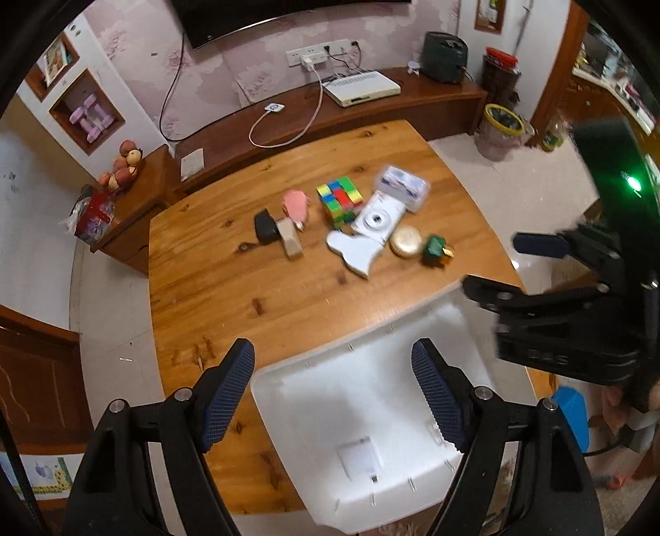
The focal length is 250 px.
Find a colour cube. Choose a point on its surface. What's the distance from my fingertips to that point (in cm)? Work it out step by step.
Where the fingertips would meet: pixel (330, 341), depth ≈ 13.1 cm
Colour cube: pixel (342, 201), depth ≈ 35.9 cm
Ahead = object depth − fingertip depth = 35.9 − 13.1 = 22.8 cm
Right of the fingertips ≈ 1.7 cm
Down from the fingertips ≈ -14.3 cm
Distance = √(ahead² + right² + down²) = √(22.8² + 1.7² + (-14.3)²) = 27.0 cm
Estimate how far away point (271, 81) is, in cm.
95.5
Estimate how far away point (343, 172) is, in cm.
44.4
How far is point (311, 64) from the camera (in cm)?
88.1
